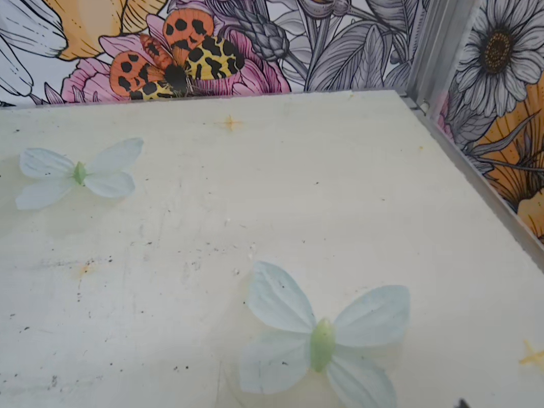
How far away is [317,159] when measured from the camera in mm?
317

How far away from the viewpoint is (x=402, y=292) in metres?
0.217

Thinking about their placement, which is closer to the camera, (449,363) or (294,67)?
(449,363)

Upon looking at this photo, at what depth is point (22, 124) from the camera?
34.8 cm

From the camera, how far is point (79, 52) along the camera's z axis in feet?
1.268

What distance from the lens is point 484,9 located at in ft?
1.228

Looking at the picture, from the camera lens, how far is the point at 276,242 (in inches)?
9.69

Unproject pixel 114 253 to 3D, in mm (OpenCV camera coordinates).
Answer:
(-108, 33, 237)

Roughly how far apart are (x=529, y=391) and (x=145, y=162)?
313mm

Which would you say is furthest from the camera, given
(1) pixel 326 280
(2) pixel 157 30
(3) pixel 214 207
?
(2) pixel 157 30

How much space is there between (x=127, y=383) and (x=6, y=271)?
0.120 meters

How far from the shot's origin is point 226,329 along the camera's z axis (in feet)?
0.647

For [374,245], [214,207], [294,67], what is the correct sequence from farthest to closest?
[294,67] → [214,207] → [374,245]

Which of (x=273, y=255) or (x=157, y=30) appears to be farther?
(x=157, y=30)

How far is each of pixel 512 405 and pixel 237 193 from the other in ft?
0.721

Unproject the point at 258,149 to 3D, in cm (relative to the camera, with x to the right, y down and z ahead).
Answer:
(-1.2, -4.6, 32.7)

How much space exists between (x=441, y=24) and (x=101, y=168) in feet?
1.293

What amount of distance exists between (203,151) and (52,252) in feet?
0.474

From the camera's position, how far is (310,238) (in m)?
0.250

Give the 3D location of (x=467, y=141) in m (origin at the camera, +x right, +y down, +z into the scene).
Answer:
(0.232, -0.067, 0.406)

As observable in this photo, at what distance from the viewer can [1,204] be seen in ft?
0.889

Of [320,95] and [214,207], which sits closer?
[214,207]

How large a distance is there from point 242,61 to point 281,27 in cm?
5.7
